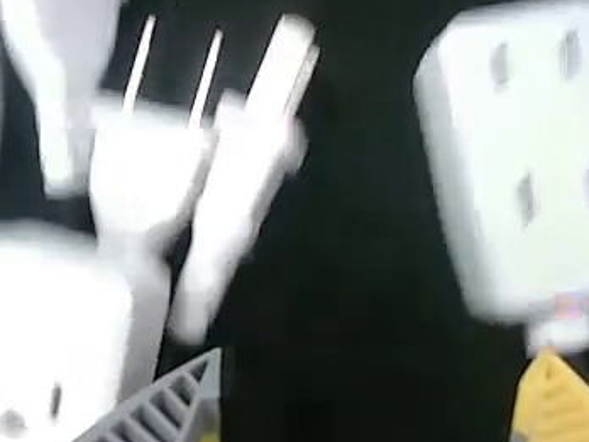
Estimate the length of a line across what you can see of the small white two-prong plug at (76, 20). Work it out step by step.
Real size: about 2.1 cm
Edge pixels: (3, 37), (117, 11)
Apparent size = sqrt((117 - 3)^2 + (37 - 11)^2) = 117 px
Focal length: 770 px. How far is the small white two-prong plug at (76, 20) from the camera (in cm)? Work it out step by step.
Distance from the camera = focal length * real size / apparent size = 770 * 2.1 / 117 = 13.8 cm
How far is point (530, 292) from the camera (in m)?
0.131
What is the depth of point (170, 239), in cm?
13.6
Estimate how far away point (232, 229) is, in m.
0.132
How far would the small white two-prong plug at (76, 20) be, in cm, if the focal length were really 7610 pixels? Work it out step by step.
Distance from the camera = focal length * real size / apparent size = 7610 * 2.1 / 117 = 136.6 cm
